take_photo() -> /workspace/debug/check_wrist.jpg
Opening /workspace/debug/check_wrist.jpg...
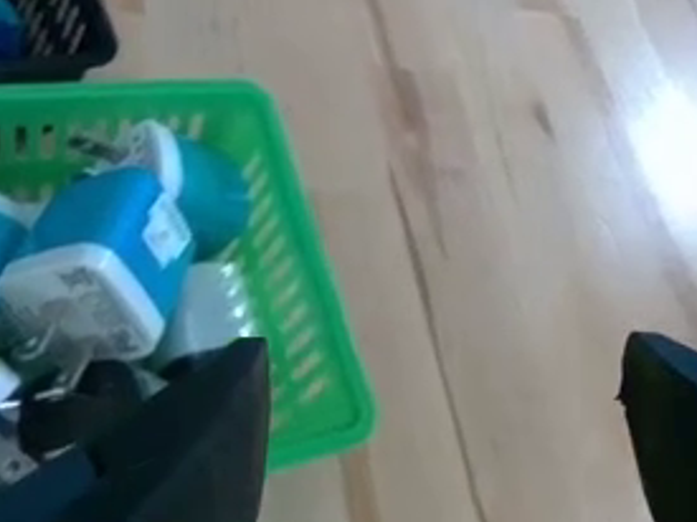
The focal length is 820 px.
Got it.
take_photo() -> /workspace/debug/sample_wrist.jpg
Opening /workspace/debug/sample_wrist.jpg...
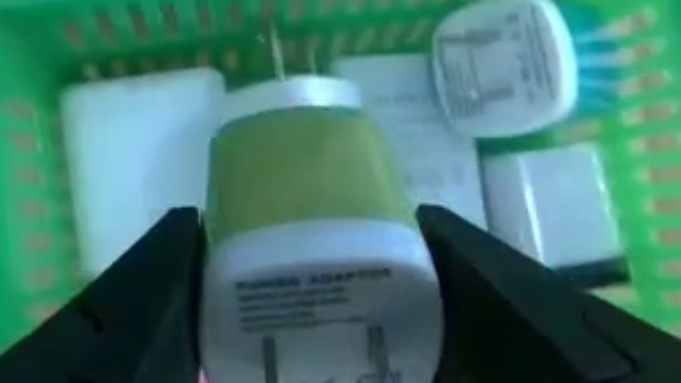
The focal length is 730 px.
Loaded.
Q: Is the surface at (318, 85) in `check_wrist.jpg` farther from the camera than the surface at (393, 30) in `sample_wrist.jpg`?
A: yes
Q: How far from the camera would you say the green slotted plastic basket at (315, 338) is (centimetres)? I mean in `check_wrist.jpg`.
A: 22.2
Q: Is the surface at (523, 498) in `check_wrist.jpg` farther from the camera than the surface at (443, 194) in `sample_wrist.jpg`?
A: yes
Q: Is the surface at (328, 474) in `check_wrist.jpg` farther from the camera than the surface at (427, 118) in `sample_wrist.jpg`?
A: yes
